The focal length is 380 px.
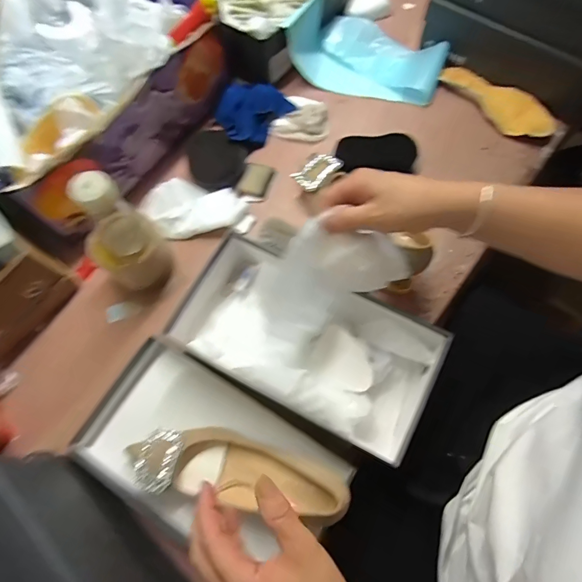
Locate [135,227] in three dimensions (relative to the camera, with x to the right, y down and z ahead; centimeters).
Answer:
(-20.1, -8.1, 49.3)

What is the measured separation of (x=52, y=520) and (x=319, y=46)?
2.482 feet

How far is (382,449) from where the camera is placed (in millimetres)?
440

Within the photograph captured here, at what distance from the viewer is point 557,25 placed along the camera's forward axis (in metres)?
0.540

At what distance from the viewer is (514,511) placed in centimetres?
29.5

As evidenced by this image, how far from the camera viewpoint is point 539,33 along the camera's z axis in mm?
559

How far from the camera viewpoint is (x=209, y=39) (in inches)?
21.69

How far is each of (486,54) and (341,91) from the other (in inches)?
9.23

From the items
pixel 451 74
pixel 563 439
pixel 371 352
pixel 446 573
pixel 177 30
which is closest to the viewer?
pixel 563 439

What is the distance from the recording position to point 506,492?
0.309m

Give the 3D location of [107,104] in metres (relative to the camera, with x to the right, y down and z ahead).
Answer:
(-0.261, -0.266, 0.546)

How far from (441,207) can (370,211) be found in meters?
0.062

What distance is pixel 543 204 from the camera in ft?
1.130

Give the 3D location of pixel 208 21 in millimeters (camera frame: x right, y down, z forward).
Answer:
(-117, -380, 541)

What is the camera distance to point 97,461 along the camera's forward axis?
46.5cm

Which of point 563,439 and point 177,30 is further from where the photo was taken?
point 177,30

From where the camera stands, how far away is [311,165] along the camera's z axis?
590 mm

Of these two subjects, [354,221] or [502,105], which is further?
[502,105]

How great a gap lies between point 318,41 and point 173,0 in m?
0.243

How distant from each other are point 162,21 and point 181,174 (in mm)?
202

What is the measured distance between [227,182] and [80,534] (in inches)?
18.90

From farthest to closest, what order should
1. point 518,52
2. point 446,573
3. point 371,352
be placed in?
point 518,52 → point 371,352 → point 446,573

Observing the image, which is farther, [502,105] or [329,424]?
[502,105]
